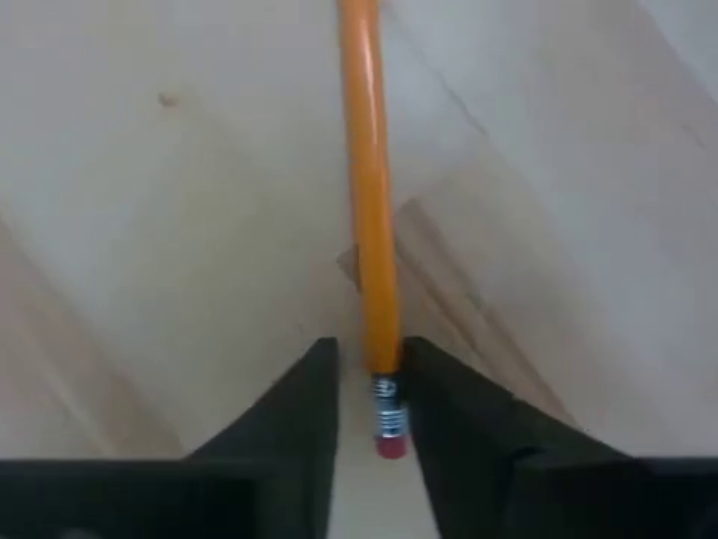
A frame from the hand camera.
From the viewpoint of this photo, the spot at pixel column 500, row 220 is 104 mm away.
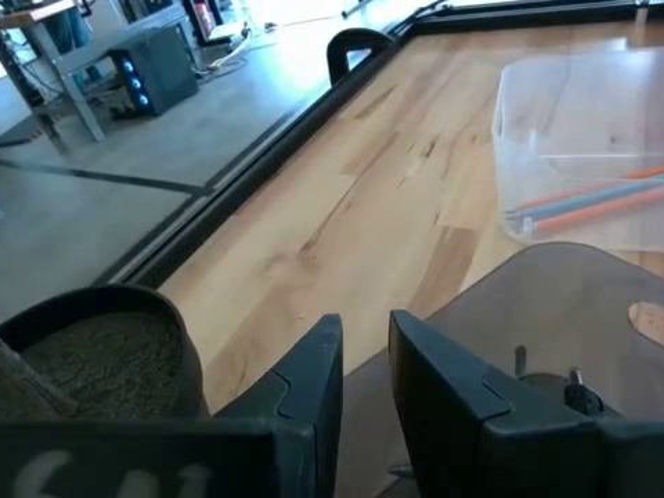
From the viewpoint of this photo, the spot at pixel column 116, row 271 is 1835 mm away.
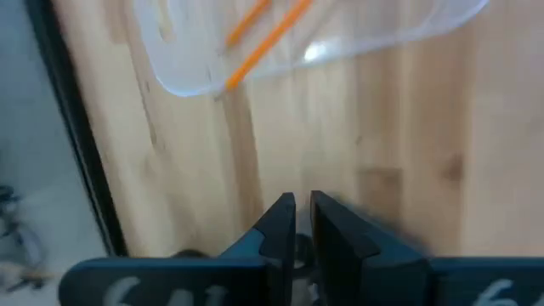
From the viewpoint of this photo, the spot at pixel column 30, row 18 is 299 mm away.
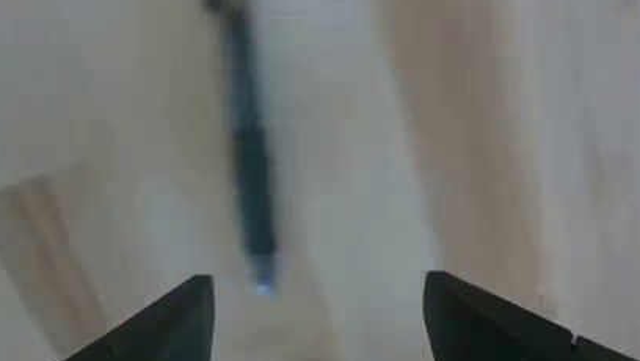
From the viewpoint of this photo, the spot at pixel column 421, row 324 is 193 mm away.
